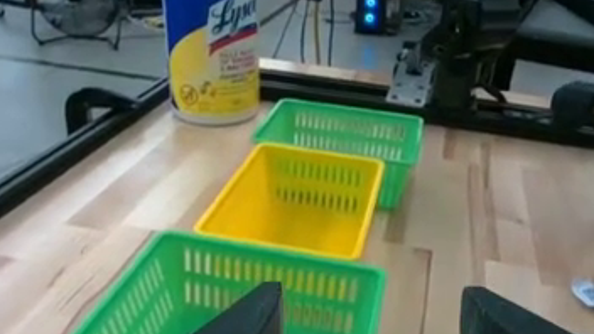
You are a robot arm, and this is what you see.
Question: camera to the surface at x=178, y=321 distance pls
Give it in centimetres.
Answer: Looks like 36.7 cm.

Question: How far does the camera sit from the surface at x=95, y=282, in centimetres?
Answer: The depth is 40.5 cm.

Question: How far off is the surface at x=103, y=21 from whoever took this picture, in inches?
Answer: Approximately 158.0 in.

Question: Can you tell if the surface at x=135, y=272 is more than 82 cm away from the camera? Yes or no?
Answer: no

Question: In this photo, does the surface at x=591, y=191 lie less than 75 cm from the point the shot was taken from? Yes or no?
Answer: yes

